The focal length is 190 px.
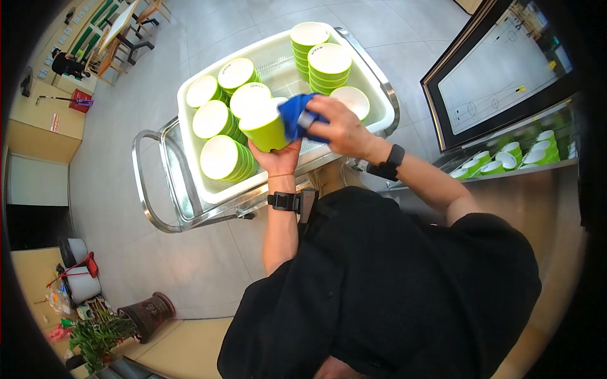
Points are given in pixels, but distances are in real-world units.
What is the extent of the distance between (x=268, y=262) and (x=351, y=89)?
1.511 feet

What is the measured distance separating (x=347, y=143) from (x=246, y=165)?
0.288 metres

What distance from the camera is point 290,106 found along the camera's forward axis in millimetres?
309

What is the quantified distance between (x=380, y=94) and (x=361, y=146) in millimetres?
222

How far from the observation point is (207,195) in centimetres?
45.8

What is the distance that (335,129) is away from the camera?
306 millimetres

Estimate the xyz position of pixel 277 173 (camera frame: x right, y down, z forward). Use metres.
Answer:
(-0.039, -0.020, 0.383)

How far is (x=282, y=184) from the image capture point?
1.253 feet

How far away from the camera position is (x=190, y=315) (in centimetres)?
121.1

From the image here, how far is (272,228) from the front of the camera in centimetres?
37.8

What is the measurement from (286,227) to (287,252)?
0.051 meters

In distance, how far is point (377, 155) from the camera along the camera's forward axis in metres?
0.317

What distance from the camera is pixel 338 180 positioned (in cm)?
56.0

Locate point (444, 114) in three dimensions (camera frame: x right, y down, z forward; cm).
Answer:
(94.5, -44.0, 92.3)

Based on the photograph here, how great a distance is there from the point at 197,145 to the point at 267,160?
0.224 m

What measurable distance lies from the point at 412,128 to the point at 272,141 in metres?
1.270

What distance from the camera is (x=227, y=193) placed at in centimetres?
44.5

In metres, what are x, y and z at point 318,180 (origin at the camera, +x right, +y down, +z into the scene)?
(0.066, -0.008, 0.605)
